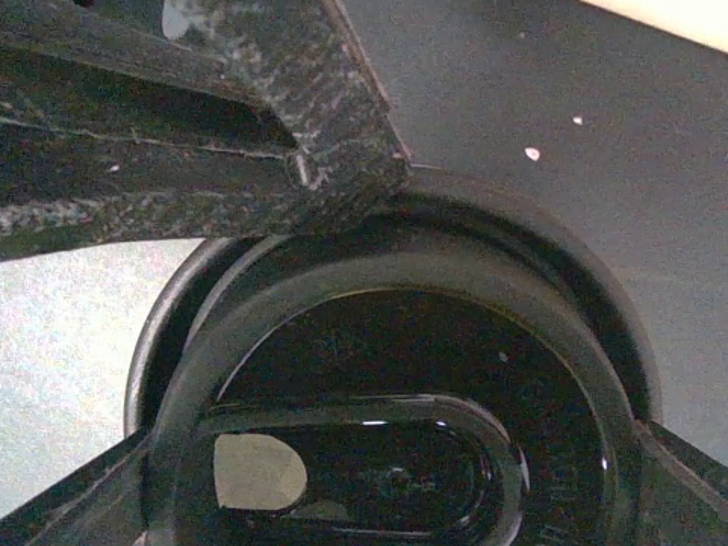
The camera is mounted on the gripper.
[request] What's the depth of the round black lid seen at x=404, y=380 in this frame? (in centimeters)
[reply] 8.5 cm
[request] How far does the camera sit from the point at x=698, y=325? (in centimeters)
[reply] 19.3 cm
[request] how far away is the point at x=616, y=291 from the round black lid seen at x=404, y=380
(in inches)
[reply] 1.4 in
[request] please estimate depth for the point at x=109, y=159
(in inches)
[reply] 2.5 in
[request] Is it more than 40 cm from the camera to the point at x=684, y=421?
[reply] no
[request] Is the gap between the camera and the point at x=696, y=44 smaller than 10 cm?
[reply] no
